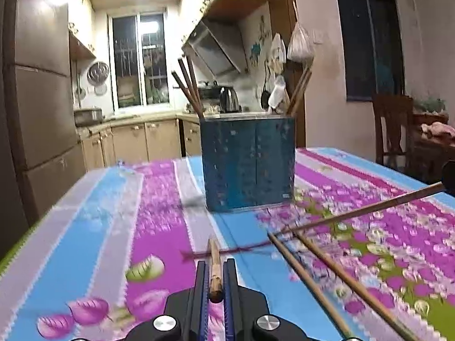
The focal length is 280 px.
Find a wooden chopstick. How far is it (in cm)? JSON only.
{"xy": [337, 269], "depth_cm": 26.0}
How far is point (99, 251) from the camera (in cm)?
33.6
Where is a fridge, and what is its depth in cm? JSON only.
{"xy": [13, 139], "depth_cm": 71.8}
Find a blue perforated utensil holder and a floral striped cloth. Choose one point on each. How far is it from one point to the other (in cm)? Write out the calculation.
Blue perforated utensil holder: at (249, 152), depth ~ 40.6 cm
Floral striped cloth: at (99, 267), depth ~ 30.1 cm
Difference across the image ~ 23.6 cm
Depth difference = 40.6 - 30.1 = 10.5 cm
Total distance = sqrt(difference across the image**2 + depth difference**2) = sqrt(23.6**2 + 10.5**2) = 25.8 cm
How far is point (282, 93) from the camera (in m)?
1.65
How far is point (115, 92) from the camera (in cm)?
336.3
